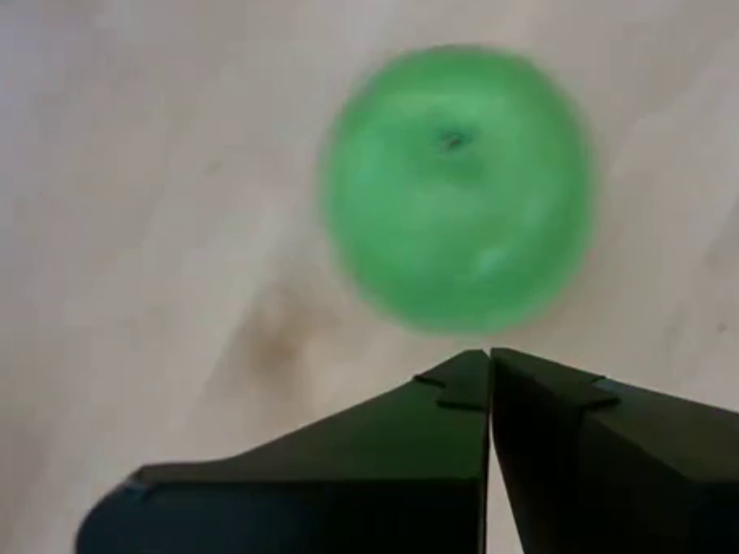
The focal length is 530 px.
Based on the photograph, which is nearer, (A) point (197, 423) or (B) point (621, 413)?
(B) point (621, 413)

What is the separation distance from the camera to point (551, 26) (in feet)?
0.594

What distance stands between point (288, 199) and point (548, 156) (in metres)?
0.097

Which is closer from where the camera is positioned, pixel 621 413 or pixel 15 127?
pixel 621 413

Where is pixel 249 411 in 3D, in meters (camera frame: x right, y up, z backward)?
(-0.046, -0.053, -0.213)

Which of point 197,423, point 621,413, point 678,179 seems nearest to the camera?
point 621,413

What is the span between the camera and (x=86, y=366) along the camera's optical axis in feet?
0.720

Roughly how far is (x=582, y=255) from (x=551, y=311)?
0.024 meters

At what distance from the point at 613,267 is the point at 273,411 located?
0.467ft

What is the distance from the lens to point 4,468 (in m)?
0.231

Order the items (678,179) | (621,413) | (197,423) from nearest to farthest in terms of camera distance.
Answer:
(621,413), (678,179), (197,423)

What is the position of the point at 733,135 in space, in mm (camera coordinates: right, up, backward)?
(133, 52, -177)

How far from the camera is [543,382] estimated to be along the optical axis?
0.231 ft

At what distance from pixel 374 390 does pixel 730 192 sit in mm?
153

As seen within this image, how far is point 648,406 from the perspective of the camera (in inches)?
2.31

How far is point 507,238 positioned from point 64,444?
0.195 m

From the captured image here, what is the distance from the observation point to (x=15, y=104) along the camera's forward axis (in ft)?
0.687

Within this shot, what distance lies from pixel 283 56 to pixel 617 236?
13.9 cm

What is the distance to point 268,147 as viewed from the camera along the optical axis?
0.654 feet

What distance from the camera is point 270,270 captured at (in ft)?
0.670

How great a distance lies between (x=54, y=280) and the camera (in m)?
0.217

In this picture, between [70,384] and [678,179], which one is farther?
[70,384]

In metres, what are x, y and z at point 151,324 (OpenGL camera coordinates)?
(-0.083, -0.018, -0.213)
